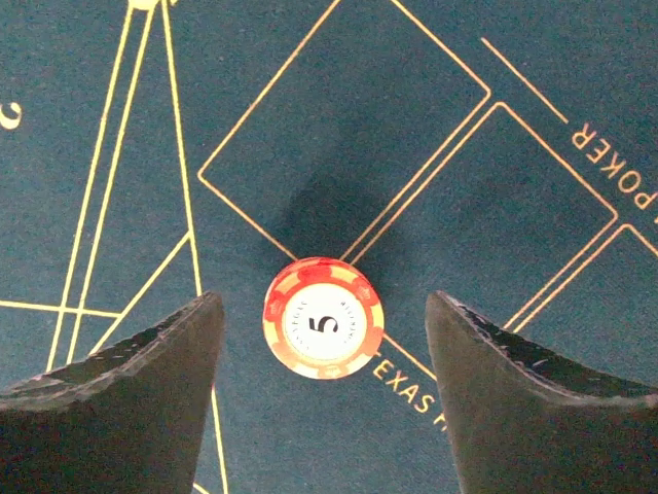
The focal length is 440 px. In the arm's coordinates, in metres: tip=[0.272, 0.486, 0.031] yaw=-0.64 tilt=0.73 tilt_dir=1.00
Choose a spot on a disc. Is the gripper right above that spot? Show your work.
Disc: at (322, 304)
Going straight down, the gripper lands at: (322, 300)
Offset right in the image: about 0.000 m
Offset up in the image: about 0.001 m
Image right, in the arm's axes = (cos(yaw), sin(yaw)) = (cos(-0.64), sin(-0.64)) = (0.802, -0.597)
Image up, in the arm's axes = (-sin(yaw), cos(yaw)) = (0.597, 0.802)
Move = offset right * image right + offset up * image up = 0.000 * (0.802, -0.597) + 0.001 * (0.597, 0.802) = (0.001, 0.001) m
New position = tip + move = (0.272, 0.486) + (0.001, 0.001) = (0.273, 0.487) m
Length of the move = sqrt(0.001^2 + 0.001^2) = 0.001 m
Lined up (within 0.02 m)? 0.001 < 0.02, so yes
